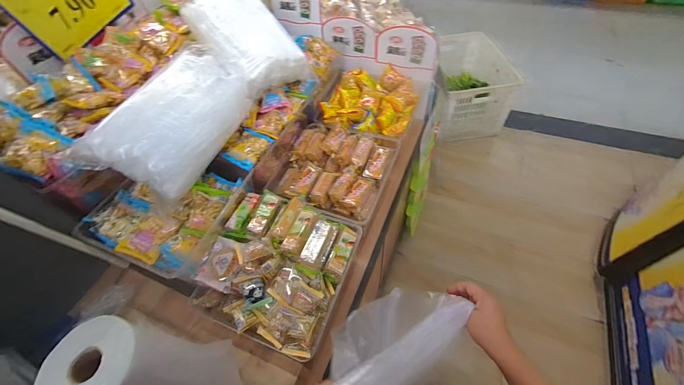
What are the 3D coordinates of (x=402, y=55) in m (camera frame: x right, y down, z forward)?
(0.209, -0.470, 1.003)

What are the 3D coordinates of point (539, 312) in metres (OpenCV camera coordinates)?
(0.954, 0.576, 1.404)

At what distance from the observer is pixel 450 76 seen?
2.60m

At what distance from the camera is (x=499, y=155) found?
85.23 inches

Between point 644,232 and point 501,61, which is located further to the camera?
point 501,61

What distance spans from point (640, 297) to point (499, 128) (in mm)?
1269

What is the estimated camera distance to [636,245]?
137.6 centimetres

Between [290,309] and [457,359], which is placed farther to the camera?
[457,359]

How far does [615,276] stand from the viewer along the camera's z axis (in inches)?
57.13

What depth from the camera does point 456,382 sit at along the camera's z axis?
124.6 cm

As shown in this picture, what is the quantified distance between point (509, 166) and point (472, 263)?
1.04 m

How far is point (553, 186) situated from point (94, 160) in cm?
251.5

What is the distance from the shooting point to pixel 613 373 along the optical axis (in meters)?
1.29

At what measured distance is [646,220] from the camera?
139.5cm

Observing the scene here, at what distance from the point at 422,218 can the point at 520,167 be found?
3.477ft

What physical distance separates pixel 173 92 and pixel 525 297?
1678 millimetres

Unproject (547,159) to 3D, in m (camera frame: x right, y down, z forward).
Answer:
(1.489, -0.241, 2.103)

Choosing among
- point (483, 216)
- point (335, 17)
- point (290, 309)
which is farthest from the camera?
point (483, 216)

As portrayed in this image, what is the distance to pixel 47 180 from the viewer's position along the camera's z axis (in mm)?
610

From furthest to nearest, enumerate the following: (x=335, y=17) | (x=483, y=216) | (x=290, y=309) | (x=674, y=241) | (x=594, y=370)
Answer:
(x=483, y=216), (x=594, y=370), (x=674, y=241), (x=335, y=17), (x=290, y=309)

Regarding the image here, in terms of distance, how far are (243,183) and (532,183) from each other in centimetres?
216.6

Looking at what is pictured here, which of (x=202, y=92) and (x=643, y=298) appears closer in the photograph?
(x=202, y=92)

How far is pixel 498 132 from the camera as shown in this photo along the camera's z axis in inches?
83.98
